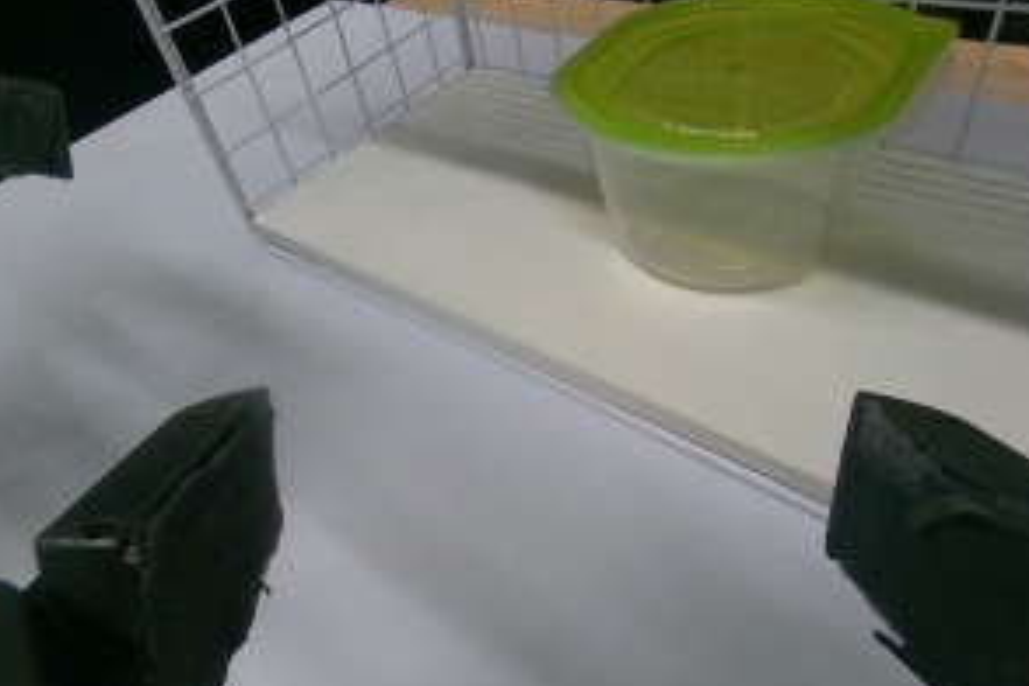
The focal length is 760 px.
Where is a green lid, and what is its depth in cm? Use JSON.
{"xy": [754, 71], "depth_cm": 24.0}
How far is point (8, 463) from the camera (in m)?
0.28
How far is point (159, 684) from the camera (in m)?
0.07
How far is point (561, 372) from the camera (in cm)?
24.7
